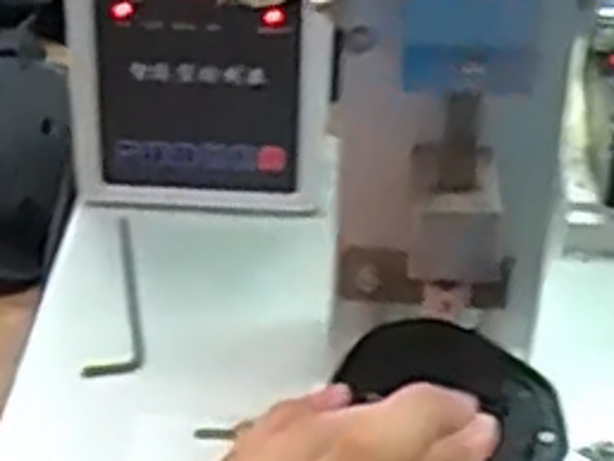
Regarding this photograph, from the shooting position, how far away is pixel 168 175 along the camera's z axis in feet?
1.938

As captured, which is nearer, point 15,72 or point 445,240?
point 445,240

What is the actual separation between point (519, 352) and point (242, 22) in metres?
0.187

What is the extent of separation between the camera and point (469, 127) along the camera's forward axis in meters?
0.389

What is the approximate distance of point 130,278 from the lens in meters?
0.553

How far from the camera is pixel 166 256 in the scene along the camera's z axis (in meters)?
0.567

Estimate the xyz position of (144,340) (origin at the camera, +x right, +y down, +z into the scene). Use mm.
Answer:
(-63, 42, 517)

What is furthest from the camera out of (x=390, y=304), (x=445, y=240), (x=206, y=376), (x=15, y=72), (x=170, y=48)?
(x=15, y=72)

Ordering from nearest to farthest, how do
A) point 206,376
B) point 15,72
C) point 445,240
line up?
point 445,240
point 206,376
point 15,72

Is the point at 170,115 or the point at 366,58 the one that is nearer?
the point at 366,58

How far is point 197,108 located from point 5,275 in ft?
0.367

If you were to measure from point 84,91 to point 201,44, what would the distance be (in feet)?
0.188

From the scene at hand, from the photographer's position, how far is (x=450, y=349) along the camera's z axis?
1.447ft

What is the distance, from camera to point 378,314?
46.1 centimetres

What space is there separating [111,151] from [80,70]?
4.0 cm

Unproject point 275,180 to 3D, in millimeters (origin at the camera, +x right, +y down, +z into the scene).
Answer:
(-14, -22, 587)

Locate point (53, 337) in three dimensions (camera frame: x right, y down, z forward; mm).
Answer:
(-98, 41, 518)

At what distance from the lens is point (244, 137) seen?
1.892ft

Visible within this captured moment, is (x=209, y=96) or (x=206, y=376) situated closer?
(x=206, y=376)

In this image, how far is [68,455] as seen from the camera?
0.457 m

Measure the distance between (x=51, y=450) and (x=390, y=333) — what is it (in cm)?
12.2

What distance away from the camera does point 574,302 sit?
54.0 centimetres

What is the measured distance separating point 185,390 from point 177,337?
0.028m
